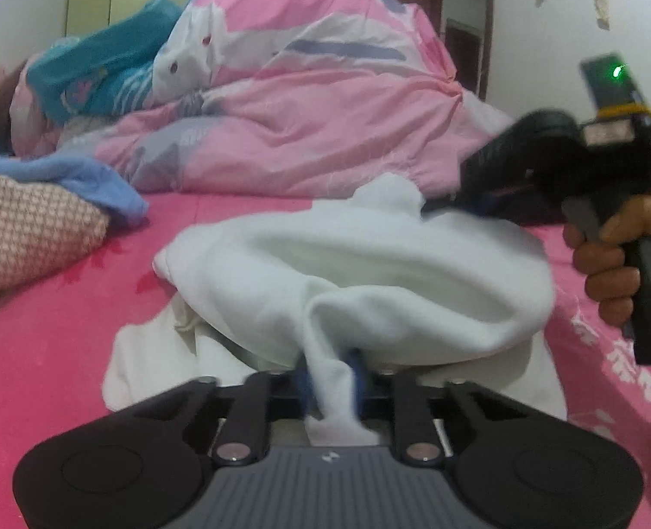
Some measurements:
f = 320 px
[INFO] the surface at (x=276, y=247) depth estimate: 0.15m
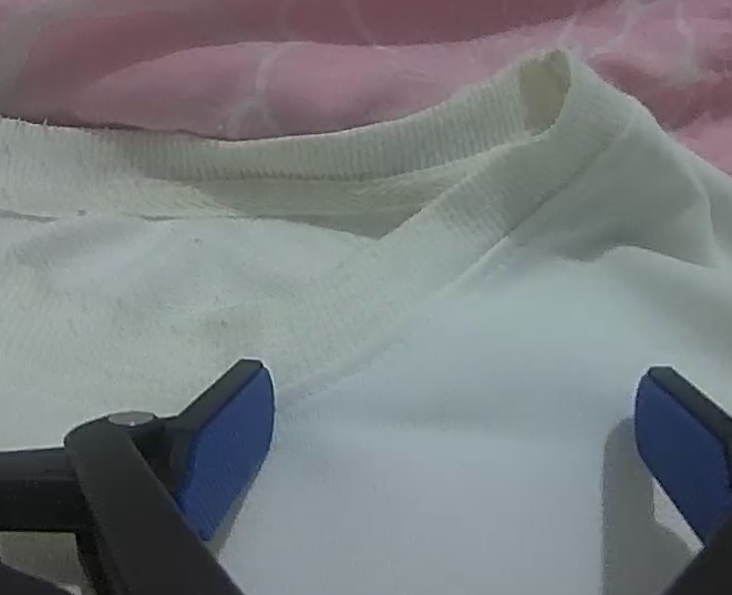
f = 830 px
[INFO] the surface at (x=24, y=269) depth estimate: 0.16m
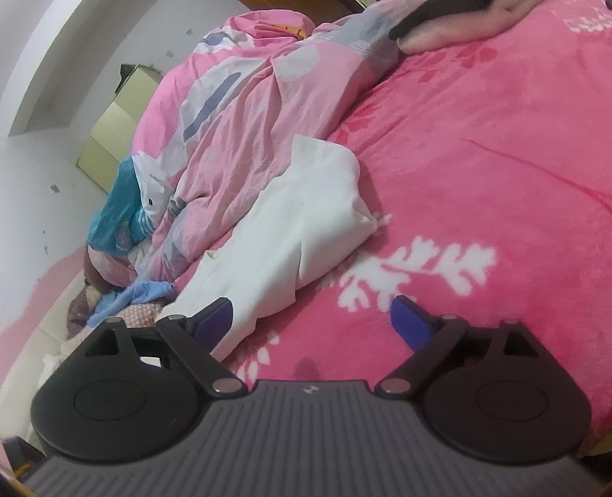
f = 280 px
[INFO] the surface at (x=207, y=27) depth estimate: 1.98m
